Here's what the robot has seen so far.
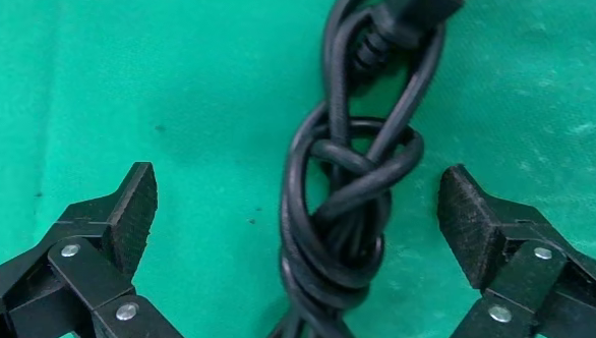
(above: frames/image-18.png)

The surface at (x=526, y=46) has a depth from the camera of 166mm.
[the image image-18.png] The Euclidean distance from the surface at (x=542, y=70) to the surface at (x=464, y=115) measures 31mm.
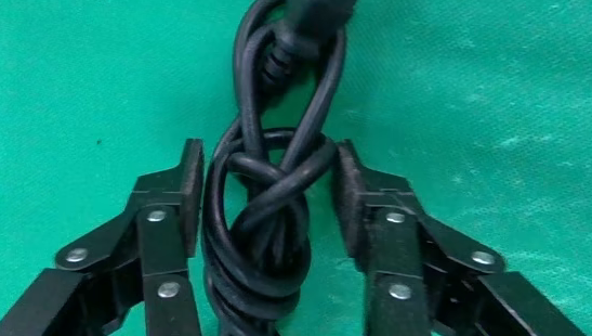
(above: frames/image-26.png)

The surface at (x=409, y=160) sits 189mm from the camera.
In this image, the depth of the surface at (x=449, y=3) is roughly 181mm.
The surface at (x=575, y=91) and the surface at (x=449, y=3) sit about 55mm from each other.
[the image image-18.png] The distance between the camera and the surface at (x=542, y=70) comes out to 166mm.
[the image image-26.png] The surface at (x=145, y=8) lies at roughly 190mm from the camera.
